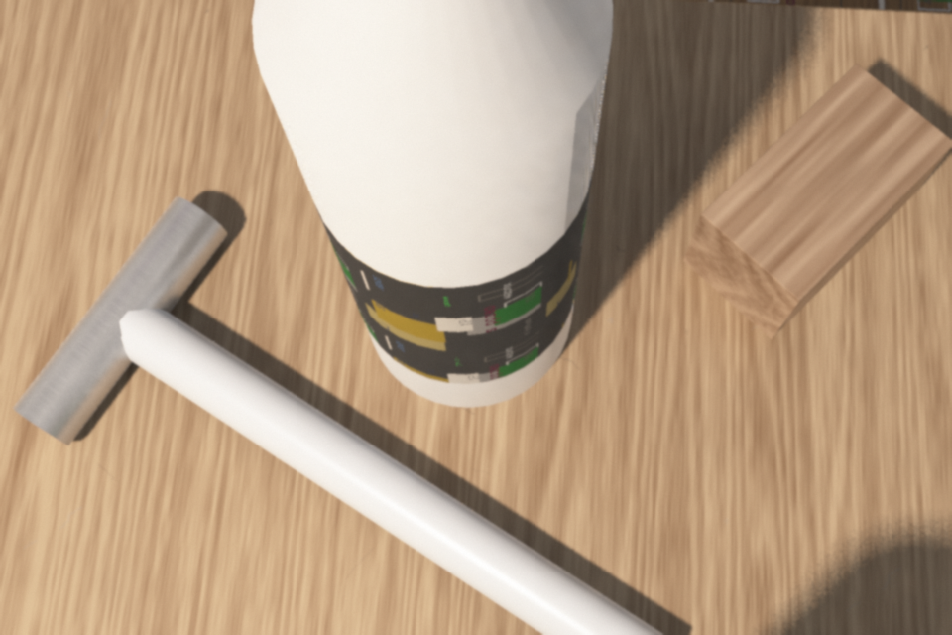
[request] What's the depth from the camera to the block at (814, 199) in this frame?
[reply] 46.5 centimetres
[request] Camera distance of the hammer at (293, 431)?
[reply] 47.3 centimetres
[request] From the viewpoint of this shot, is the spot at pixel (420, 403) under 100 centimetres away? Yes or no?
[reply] yes
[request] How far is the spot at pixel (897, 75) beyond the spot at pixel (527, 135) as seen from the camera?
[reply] 26.3 centimetres
